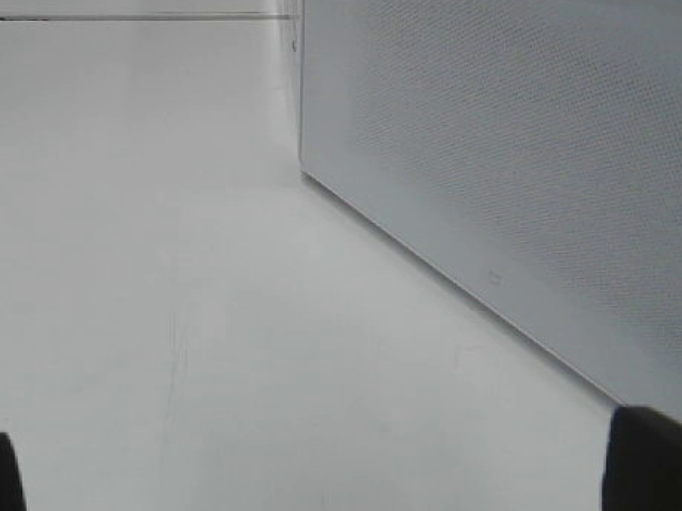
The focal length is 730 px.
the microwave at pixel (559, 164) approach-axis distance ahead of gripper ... 0.24 m
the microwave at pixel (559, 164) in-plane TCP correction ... right by 0.12 m; up by 0.01 m
